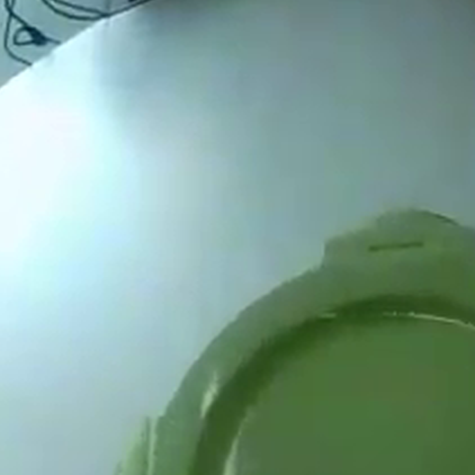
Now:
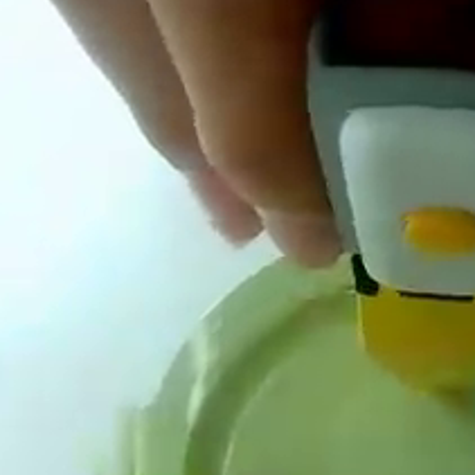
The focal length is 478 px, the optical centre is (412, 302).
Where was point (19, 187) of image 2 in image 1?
[50, 230]
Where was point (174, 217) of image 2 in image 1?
[196, 261]
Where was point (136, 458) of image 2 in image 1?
[150, 459]
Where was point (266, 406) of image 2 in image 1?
[269, 415]
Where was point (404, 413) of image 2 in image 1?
[391, 421]
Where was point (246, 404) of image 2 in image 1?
[251, 412]
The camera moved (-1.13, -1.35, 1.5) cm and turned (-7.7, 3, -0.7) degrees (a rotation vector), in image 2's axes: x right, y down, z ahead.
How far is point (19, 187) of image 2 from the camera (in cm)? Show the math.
Same point in image 1: (50, 230)
Lens distortion: too large to triangulate
Depth by eye ≈ 23.3 cm
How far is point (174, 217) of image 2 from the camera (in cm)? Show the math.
Same point in image 1: (196, 261)
Lens distortion: too large to triangulate
Depth by eye ≈ 22.2 cm
